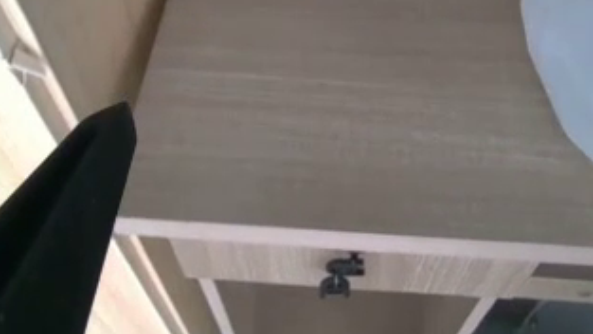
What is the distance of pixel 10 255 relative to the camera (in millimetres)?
89

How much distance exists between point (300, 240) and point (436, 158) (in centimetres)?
11.8

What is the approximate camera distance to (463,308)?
0.696 m

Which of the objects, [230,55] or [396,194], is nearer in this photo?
[396,194]

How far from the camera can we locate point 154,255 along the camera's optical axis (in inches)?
25.64

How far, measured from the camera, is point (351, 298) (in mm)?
1030

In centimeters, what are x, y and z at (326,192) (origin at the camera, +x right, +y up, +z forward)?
(2.2, -1.8, 44.0)

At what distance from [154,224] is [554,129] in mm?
306

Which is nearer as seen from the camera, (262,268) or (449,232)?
(449,232)

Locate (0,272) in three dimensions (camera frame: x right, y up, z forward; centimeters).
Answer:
(-4.1, -1.5, 8.7)

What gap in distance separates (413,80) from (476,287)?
0.194 metres

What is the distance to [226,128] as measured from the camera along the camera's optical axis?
0.471m

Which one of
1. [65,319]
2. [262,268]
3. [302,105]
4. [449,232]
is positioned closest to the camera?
[65,319]

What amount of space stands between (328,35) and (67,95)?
0.712ft

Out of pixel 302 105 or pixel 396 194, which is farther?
pixel 302 105

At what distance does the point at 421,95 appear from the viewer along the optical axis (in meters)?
0.487

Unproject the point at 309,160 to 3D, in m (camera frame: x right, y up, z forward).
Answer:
(0.010, 0.005, 0.455)

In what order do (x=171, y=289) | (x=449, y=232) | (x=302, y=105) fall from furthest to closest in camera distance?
(x=171, y=289) → (x=302, y=105) → (x=449, y=232)

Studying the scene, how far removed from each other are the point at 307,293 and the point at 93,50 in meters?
0.672

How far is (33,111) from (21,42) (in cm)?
5.1

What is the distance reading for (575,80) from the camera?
41.9 centimetres

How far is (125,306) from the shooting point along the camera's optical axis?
29.34 inches

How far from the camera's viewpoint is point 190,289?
2.722ft
